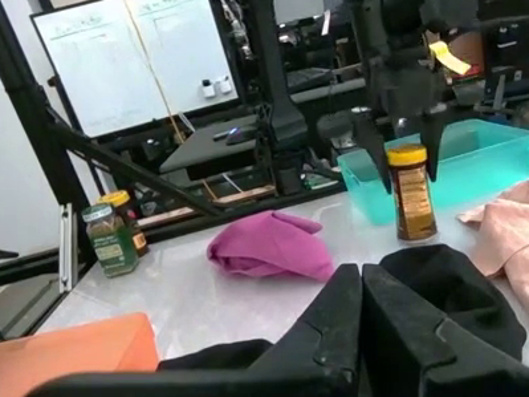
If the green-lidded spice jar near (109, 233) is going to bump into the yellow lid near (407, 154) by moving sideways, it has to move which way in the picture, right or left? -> right
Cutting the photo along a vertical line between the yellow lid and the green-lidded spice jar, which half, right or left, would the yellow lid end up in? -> right
